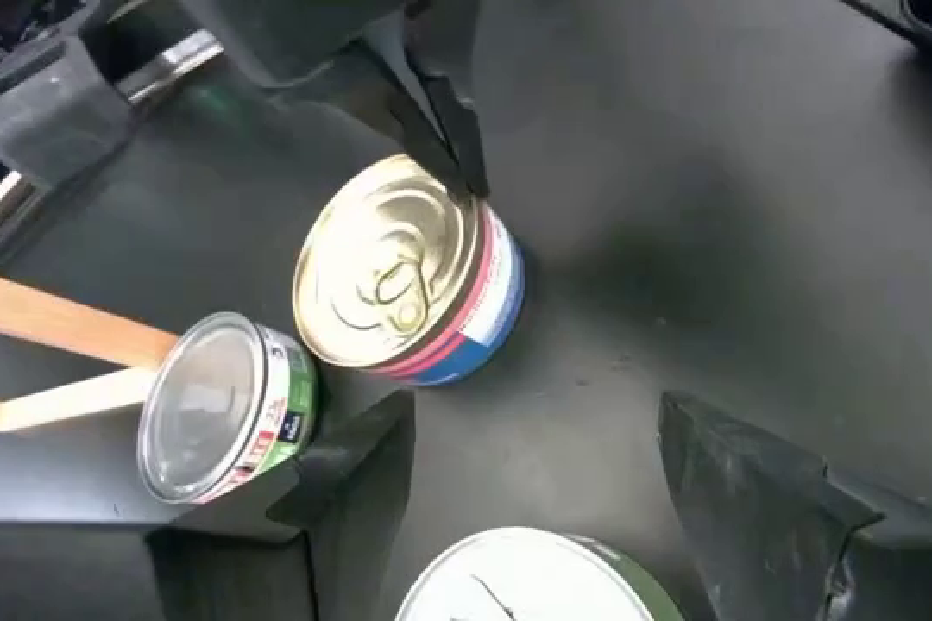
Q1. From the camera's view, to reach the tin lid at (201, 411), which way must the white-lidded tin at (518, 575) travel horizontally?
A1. Left.

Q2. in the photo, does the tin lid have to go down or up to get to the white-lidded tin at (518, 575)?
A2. Down.

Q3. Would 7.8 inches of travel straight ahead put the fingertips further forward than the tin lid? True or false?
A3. True.

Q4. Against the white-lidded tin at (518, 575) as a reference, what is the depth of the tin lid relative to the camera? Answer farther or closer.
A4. Farther.

